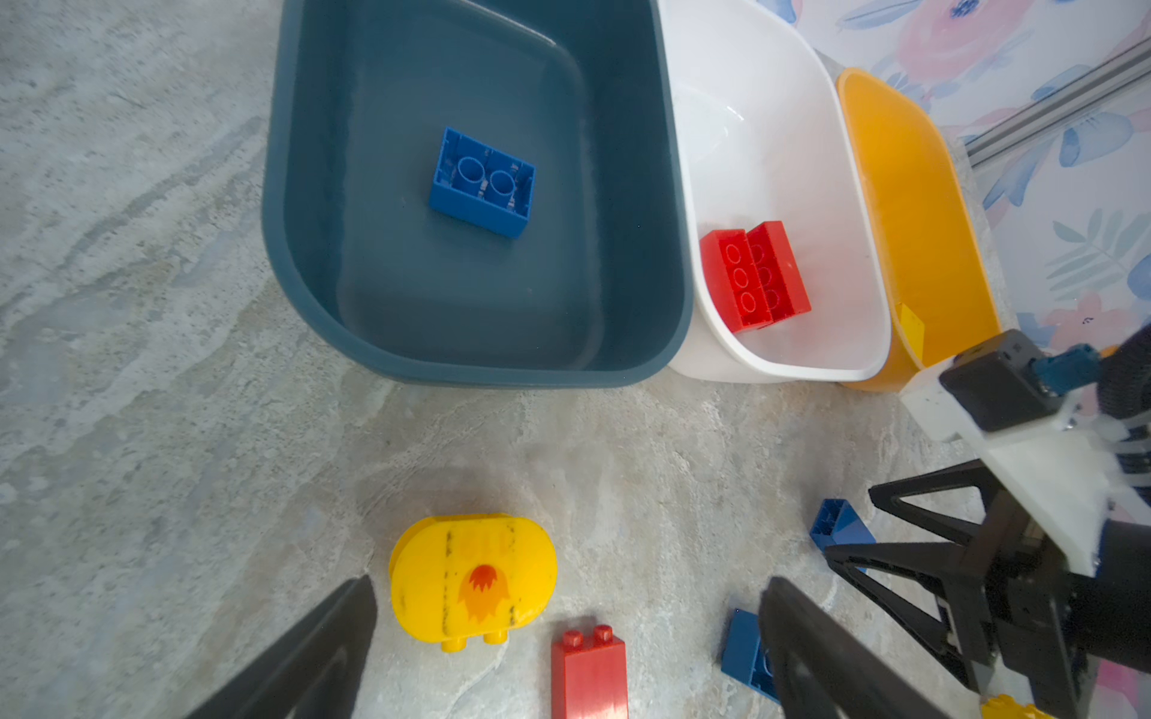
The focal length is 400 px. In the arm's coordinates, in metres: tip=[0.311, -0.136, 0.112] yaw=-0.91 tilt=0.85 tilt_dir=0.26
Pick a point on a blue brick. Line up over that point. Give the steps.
Blue brick: at (481, 183)
Spot straight below the gripper: (487, 561)
Gap right in the picture ≈ -0.012 m
Gap up in the picture ≈ 0.162 m
Picture right, in the arm's axes = (cos(yaw), sin(yaw)) = (cos(-0.91), sin(-0.91)) = (0.614, -0.790)
Picture up, in the arm's axes = (-sin(yaw), cos(yaw)) = (0.790, 0.614)
Move = gap right * picture right + gap up * picture up = -0.012 * (0.614, -0.790) + 0.162 * (0.790, 0.614) = (0.121, 0.109) m
New position = tip + move = (0.311, -0.136) + (0.121, 0.109) = (0.432, -0.027) m
Distance to move = sqrt(0.121^2 + 0.109^2) = 0.163 m
Lined up already (within 0.02 m)? 0.163 >= 0.02, so no
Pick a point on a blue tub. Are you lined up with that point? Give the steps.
Blue tub: at (437, 301)
Spot straight below the gripper: (487, 561)
Gap right in the picture ≈ -0.024 m
Gap up in the picture ≈ 0.109 m
Picture right, in the arm's axes = (cos(yaw), sin(yaw)) = (cos(-0.91), sin(-0.91)) = (0.614, -0.790)
Picture up, in the arm's axes = (-sin(yaw), cos(yaw)) = (0.790, 0.614)
Move = gap right * picture right + gap up * picture up = -0.024 * (0.614, -0.790) + 0.109 * (0.790, 0.614) = (0.071, 0.086) m
New position = tip + move = (0.311, -0.136) + (0.071, 0.086) = (0.382, -0.050) m
Distance to move = sqrt(0.071^2 + 0.086^2) = 0.112 m
Lined up (within 0.02 m)? 0.112 >= 0.02, so no
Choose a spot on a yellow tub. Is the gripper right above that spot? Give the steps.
Yellow tub: at (941, 303)
Spot straight below the gripper: (487, 561)
Gap right in the picture ≈ 0.400 m
Gap up in the picture ≈ 0.177 m
Picture right, in the arm's axes = (cos(yaw), sin(yaw)) = (cos(-0.91), sin(-0.91)) = (0.614, -0.790)
Picture up, in the arm's axes = (-sin(yaw), cos(yaw)) = (0.790, 0.614)
Move = gap right * picture right + gap up * picture up = 0.400 * (0.614, -0.790) + 0.177 * (0.790, 0.614) = (0.385, -0.207) m
New position = tip + move = (0.311, -0.136) + (0.385, -0.207) = (0.696, -0.343) m
Distance to move = sqrt(0.385^2 + (-0.207)^2) = 0.437 m
Lined up (within 0.02 m)? 0.437 >= 0.02, so no
